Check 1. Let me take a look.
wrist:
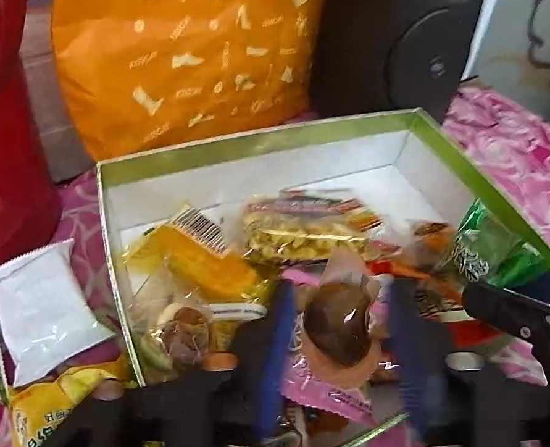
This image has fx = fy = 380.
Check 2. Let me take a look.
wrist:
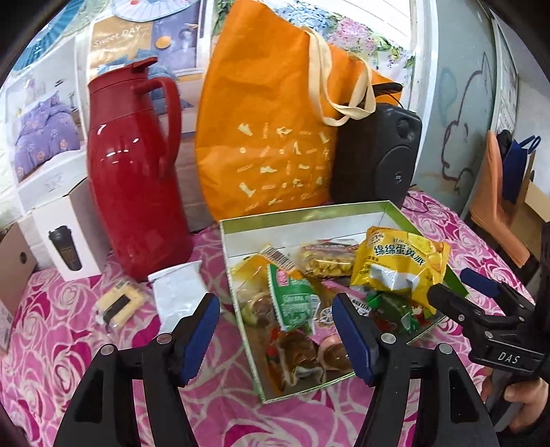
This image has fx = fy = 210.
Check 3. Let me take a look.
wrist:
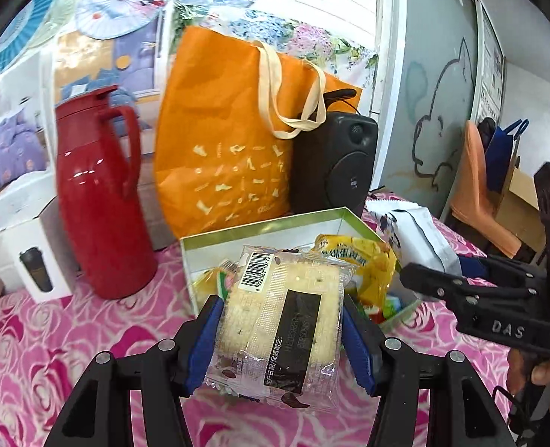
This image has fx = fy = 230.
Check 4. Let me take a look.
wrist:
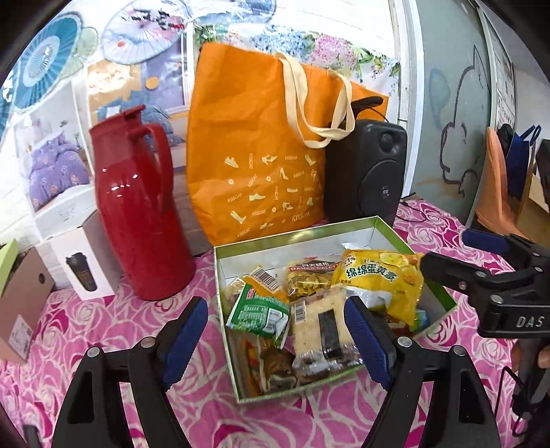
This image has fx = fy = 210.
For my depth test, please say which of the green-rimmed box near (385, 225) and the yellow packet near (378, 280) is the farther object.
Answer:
Between the green-rimmed box near (385, 225) and the yellow packet near (378, 280), the greater distance from the camera belongs to the green-rimmed box.
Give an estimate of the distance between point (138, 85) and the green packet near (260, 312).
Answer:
A straight line from point (138, 85) to the green packet near (260, 312) would be 38.8 cm long.
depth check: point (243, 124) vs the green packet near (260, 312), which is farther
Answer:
Between point (243, 124) and the green packet near (260, 312), the greater distance from the camera belongs to point (243, 124).
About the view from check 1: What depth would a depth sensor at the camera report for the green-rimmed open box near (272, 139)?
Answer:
The distance between the lens and the green-rimmed open box near (272, 139) is 27.9 cm.
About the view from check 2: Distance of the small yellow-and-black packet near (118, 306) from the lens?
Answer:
The camera sees the small yellow-and-black packet near (118, 306) at a depth of 20.3 cm.
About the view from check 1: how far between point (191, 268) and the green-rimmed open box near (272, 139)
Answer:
The segment joining point (191, 268) and the green-rimmed open box near (272, 139) has a length of 11.5 cm.
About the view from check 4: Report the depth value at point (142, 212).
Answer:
In camera coordinates, point (142, 212) has a depth of 25.1 cm.
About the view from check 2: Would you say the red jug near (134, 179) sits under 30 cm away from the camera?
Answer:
yep
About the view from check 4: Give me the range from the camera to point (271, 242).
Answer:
Relative to the camera, point (271, 242) sits at a depth of 31.0 cm.
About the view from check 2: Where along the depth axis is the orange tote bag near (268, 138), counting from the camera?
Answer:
Judging by eye, the orange tote bag near (268, 138) is 27.2 cm from the camera.
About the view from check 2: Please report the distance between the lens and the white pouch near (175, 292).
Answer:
Along the camera's viewing axis, the white pouch near (175, 292) is 21.9 cm out.
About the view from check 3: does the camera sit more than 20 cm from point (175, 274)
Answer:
yep
